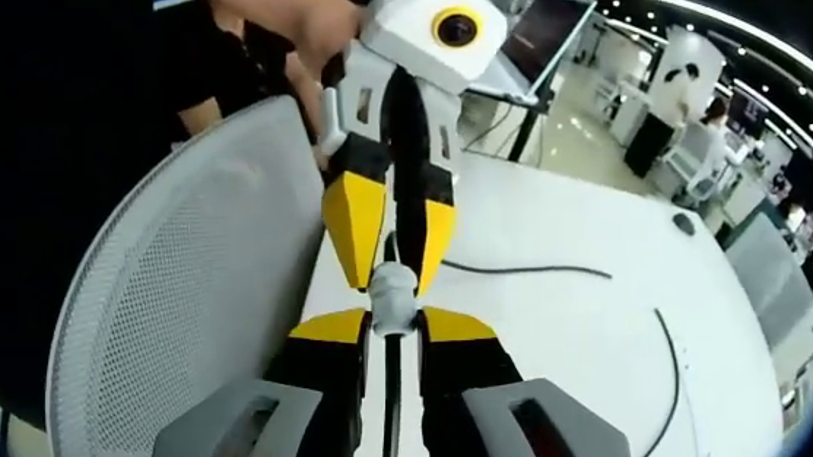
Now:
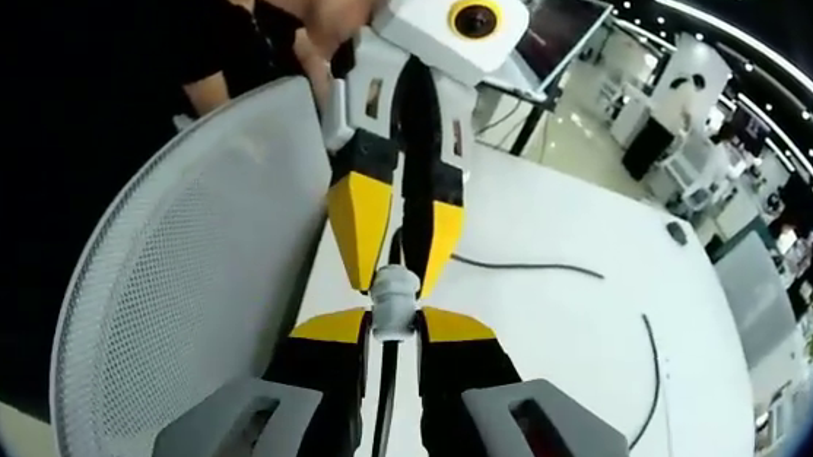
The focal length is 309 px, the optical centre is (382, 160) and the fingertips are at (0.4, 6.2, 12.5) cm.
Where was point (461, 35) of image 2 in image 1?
[444, 44]
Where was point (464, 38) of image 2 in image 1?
[447, 47]
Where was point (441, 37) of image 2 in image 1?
[425, 47]
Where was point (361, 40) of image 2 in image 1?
[350, 52]
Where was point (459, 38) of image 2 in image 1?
[442, 47]
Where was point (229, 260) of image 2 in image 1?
[227, 272]
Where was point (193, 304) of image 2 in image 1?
[192, 313]
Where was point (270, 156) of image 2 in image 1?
[264, 173]
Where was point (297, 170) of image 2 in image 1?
[291, 186]
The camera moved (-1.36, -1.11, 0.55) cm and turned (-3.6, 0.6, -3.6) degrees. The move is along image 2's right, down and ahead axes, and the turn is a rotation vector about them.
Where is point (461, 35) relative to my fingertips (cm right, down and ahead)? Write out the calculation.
Match in image 1: (444, 44)
Lens distortion: too large to triangulate
Depth ≈ 14.7 cm
Right of the camera ≈ 4.1 cm
Down from the camera ≈ -6.4 cm
From the fingertips = (right, down, depth) − fingertips = (4.1, -6.4, 14.7) − (0.4, 6.2, 12.5) = (3.7, -12.6, 2.2) cm
Would the fingertips close on that exact spot? no
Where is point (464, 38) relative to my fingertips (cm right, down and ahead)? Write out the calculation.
Match in image 1: (447, 47)
Lens distortion: too large to triangulate
Depth ≈ 14.8 cm
Right of the camera ≈ 4.3 cm
Down from the camera ≈ -6.3 cm
From the fingertips = (right, down, depth) − fingertips = (4.3, -6.3, 14.8) − (0.4, 6.2, 12.5) = (3.9, -12.5, 2.3) cm
Would the fingertips close on that exact spot? no
